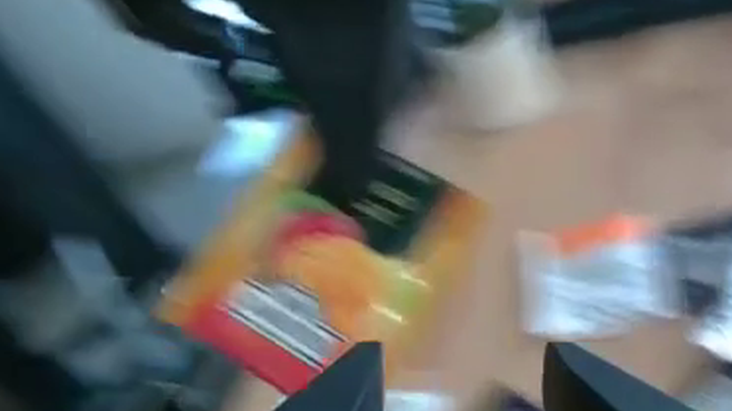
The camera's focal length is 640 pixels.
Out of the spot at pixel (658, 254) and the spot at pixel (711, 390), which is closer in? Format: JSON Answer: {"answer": "spot at pixel (711, 390)"}
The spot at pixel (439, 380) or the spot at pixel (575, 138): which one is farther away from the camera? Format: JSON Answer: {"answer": "spot at pixel (575, 138)"}
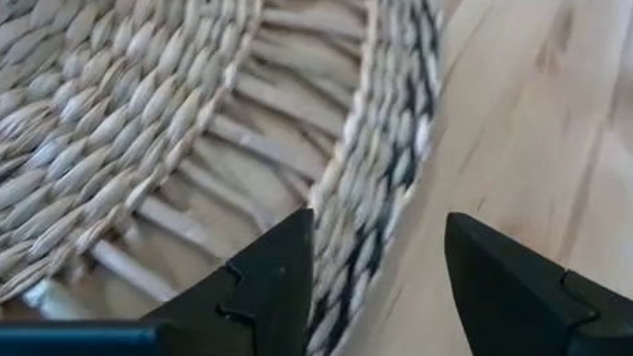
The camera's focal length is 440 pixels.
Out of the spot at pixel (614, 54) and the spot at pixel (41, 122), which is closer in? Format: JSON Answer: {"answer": "spot at pixel (41, 122)"}
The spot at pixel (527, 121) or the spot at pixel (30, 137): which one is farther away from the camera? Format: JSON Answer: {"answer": "spot at pixel (527, 121)"}
